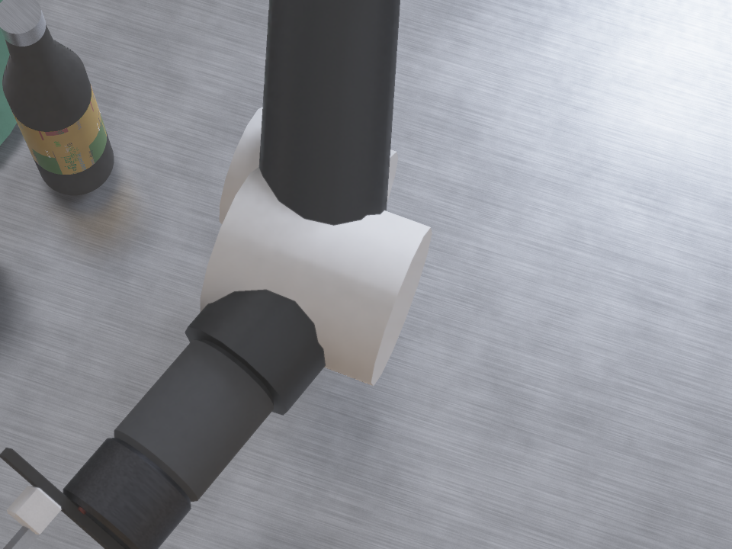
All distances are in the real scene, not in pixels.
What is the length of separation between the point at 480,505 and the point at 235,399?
396mm

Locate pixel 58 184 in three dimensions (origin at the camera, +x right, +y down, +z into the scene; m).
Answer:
(-0.240, -0.070, 1.232)

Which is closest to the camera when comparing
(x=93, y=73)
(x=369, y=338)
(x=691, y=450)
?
(x=369, y=338)

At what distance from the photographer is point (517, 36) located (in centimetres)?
130.0

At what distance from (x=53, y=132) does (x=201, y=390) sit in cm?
39.6

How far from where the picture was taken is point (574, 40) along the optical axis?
1.30 meters

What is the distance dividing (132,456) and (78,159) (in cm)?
44.6

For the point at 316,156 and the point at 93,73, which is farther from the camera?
the point at 93,73

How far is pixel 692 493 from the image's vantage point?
1.17m

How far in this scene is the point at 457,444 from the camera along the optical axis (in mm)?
1178

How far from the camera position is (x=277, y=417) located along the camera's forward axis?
1.19m

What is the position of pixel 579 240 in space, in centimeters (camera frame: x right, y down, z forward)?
(16.7, -2.7, 123.7)

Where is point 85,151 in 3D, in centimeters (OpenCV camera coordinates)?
(-21.1, -9.3, 118.8)

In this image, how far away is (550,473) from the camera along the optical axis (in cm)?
117.1

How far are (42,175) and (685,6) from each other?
543 mm

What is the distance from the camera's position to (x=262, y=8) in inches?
51.50

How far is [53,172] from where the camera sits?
1210mm

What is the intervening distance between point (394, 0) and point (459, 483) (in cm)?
44.7

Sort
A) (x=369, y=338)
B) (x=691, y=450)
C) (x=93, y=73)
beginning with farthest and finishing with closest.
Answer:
(x=93, y=73)
(x=691, y=450)
(x=369, y=338)

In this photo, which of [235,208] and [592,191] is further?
[592,191]

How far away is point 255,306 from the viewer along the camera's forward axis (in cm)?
81.9

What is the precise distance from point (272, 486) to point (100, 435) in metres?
0.14

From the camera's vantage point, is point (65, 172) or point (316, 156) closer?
point (316, 156)
